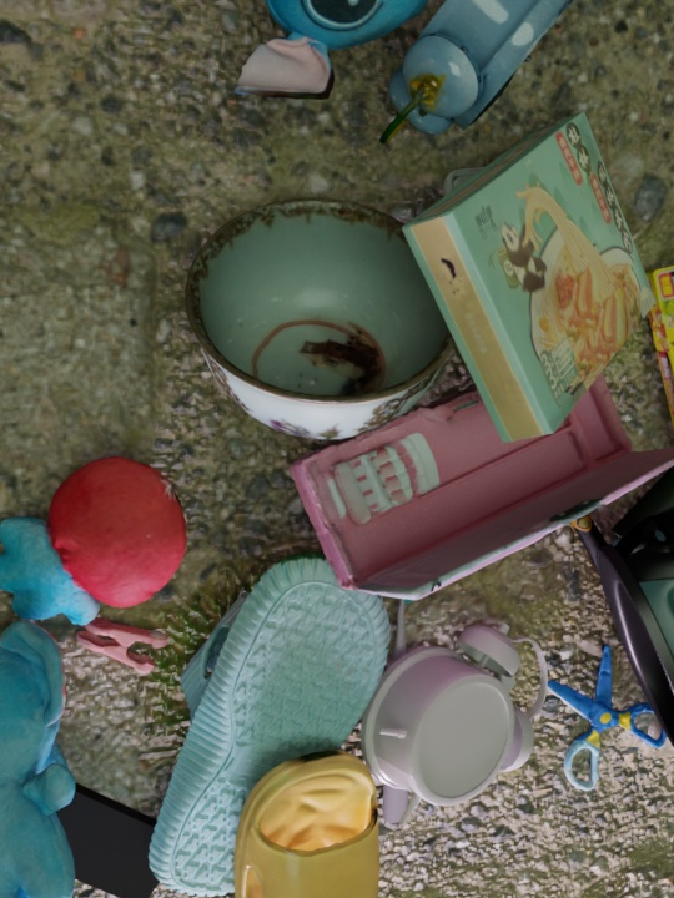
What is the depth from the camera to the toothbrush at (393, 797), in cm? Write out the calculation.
Edge pixels: (397, 601), (396, 828)
True size across the line of sight ≈ 16.6 cm
Apparent size = sqrt((397 - 396)^2 + (828 - 601)^2) = 227 px
Focal length ≈ 1150 px
Depth = focal length * true size / apparent size = 1150 * 16.6 / 227 = 84.1 cm
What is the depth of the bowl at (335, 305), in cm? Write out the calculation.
Edge pixels: (189, 320), (443, 320)
True size across the line of sight ≈ 15.7 cm
Apparent size = 443 - 189 = 254 px
Depth = focal length * true size / apparent size = 1150 * 15.7 / 254 = 71.1 cm
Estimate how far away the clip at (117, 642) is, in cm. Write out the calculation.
Edge pixels: (77, 632), (154, 667)
True size across the line of sight ≈ 5.6 cm
Apparent size = sqrt((154 - 77)^2 + (667 - 632)^2) = 85 px
Depth = focal length * true size / apparent size = 1150 * 5.6 / 85 = 75.8 cm
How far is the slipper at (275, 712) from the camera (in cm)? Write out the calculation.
Edge pixels: (371, 595), (158, 881)
True size across the line of sight ≈ 24.3 cm
Apparent size = sqrt((371 - 158)^2 + (881 - 595)^2) = 357 px
Depth = focal length * true size / apparent size = 1150 * 24.3 / 357 = 78.3 cm
